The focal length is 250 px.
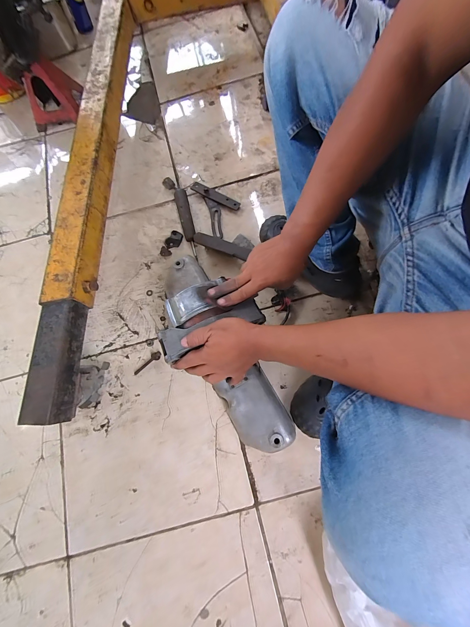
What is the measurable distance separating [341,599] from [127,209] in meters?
0.994

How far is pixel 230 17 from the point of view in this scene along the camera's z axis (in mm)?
959

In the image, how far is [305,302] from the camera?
643 mm

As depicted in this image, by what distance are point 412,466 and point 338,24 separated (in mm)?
478

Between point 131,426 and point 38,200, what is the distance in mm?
745

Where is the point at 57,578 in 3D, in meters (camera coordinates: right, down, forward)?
(-0.357, 0.532, 0.511)

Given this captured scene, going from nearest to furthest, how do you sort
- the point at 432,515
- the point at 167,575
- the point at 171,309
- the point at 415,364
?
the point at 432,515, the point at 415,364, the point at 171,309, the point at 167,575

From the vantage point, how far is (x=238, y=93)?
34.14 inches

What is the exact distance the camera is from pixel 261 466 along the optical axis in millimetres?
552

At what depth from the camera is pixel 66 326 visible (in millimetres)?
501

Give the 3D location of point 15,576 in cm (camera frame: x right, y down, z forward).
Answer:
(-44.6, 53.5, 51.7)

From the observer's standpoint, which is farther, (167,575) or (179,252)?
(179,252)

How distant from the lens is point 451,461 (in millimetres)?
178

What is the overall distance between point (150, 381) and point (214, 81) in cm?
102.0

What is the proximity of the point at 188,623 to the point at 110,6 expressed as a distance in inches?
61.26

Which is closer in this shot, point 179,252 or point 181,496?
point 181,496

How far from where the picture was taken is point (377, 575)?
0.164 metres

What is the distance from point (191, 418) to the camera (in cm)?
58.6

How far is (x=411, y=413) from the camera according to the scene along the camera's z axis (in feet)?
0.702

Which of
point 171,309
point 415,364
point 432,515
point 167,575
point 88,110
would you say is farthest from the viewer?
point 88,110

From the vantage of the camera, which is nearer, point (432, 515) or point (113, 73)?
point (432, 515)

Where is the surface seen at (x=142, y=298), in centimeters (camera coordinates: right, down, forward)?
(-24.9, -4.1, 68.1)

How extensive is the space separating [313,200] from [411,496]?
32.5 centimetres
